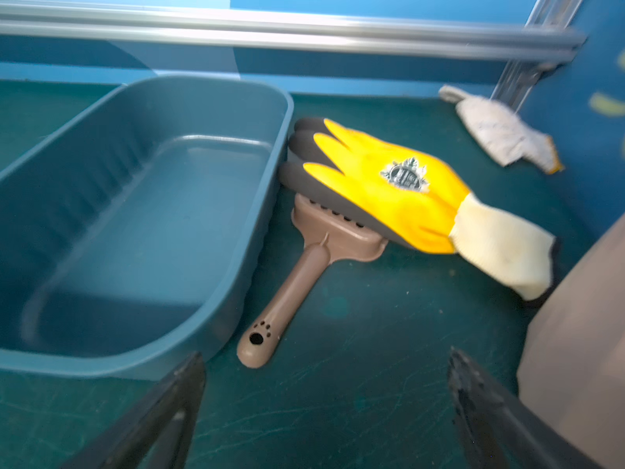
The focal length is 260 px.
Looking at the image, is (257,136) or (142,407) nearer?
(142,407)

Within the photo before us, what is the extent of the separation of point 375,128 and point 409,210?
0.587 feet

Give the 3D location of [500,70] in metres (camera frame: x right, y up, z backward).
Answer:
(0.272, 0.221, -0.361)

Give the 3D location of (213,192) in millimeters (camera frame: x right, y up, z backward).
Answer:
(-96, 38, -257)

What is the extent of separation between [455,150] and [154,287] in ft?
1.128

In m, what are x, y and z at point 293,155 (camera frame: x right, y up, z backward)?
(-0.017, 0.068, -0.239)

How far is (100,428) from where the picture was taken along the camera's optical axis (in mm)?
148

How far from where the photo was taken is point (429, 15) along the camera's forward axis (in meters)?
0.317

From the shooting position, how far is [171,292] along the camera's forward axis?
192 millimetres

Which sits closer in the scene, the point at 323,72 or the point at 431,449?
the point at 431,449

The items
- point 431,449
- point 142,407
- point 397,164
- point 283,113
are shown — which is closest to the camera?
point 142,407

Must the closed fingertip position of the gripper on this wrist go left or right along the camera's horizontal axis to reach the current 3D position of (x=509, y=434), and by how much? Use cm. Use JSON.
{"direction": "right", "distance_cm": 4.9}

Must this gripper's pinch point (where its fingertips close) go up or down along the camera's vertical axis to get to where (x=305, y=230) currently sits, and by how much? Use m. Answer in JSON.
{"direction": "up", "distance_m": 0.051}

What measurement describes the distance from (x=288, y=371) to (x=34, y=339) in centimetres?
15.7

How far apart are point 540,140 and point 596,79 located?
71mm

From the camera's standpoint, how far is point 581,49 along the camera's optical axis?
0.954 feet

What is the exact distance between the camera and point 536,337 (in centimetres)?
16.1

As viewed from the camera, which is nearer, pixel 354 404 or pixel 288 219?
pixel 354 404

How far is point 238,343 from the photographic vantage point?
0.560 ft

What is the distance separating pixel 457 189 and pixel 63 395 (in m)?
0.292

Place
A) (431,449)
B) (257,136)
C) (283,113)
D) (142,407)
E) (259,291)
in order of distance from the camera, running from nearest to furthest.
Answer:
(142,407) → (431,449) → (259,291) → (283,113) → (257,136)

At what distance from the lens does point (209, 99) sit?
272 millimetres

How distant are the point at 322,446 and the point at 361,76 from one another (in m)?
0.405

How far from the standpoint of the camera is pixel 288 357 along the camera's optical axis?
6.75 inches

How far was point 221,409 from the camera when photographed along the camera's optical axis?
15.4 cm

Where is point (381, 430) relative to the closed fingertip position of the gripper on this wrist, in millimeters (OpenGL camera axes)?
(35, -55, -52)

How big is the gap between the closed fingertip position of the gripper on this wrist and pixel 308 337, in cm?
8.4
